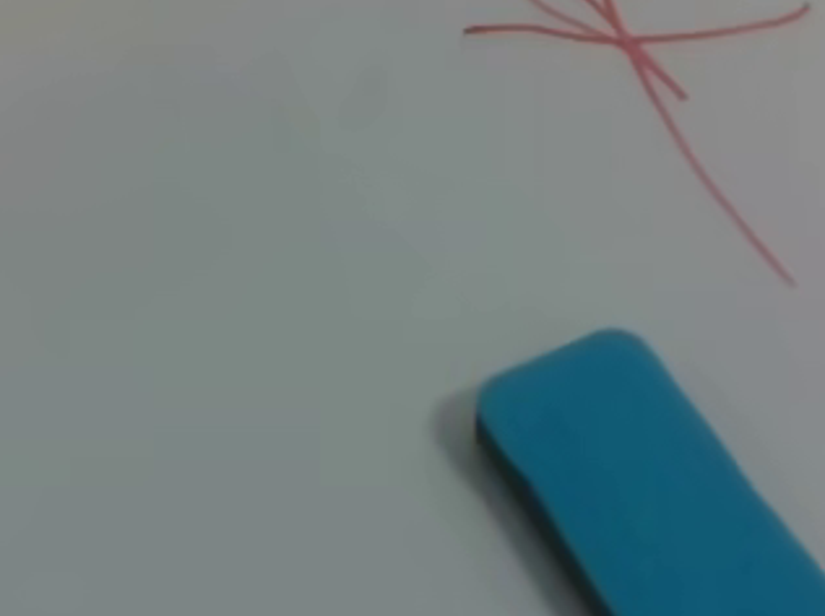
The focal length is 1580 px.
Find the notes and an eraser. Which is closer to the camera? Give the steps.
Notes: at (633, 42), depth ≈ 45.1 cm
Eraser: at (675, 536), depth ≈ 37.0 cm
Comparison: 37.0 < 45.1
Closer to the camera: eraser
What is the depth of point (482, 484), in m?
0.395
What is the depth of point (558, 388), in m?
0.389
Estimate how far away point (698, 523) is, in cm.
37.1
